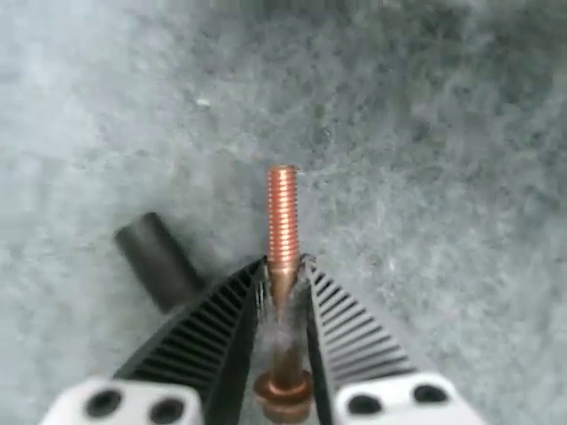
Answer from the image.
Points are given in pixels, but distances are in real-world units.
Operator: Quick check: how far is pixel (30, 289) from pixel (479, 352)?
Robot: 18 centimetres.
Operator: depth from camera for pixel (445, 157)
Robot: 12 centimetres.
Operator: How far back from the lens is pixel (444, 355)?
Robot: 12 centimetres.
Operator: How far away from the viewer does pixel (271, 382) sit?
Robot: 12 centimetres.
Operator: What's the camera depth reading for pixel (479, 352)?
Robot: 12 centimetres.
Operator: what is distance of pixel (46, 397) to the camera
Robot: 18 centimetres.
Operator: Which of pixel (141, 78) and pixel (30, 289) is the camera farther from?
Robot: Pixel (30, 289).
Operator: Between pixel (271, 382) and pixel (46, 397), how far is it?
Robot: 13 centimetres.
